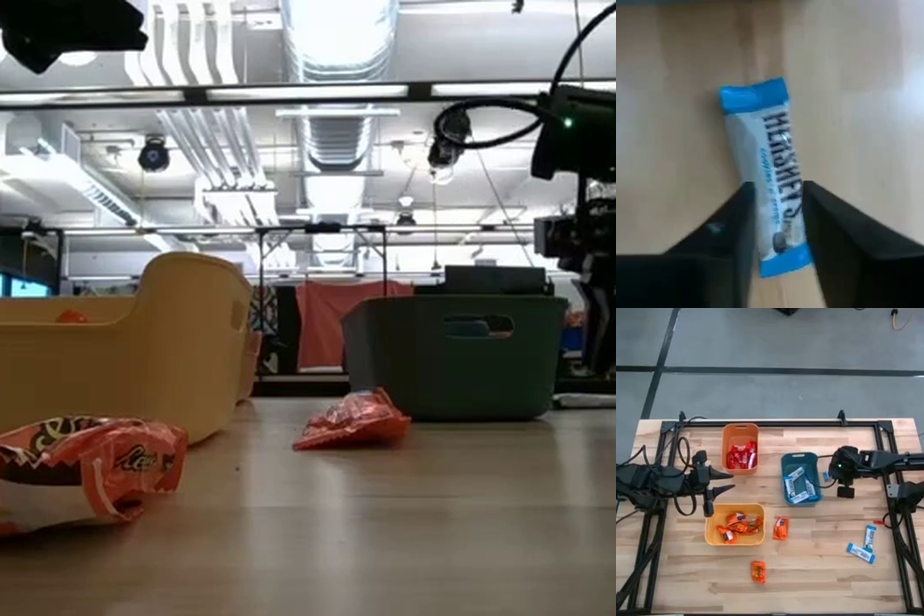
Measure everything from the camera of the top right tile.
Which way should you move, and how far in each direction, so you point directly at the blue-and-white candy bar at pixel (769, 168)?
Left 0.6 centimetres and up 0.2 centimetres
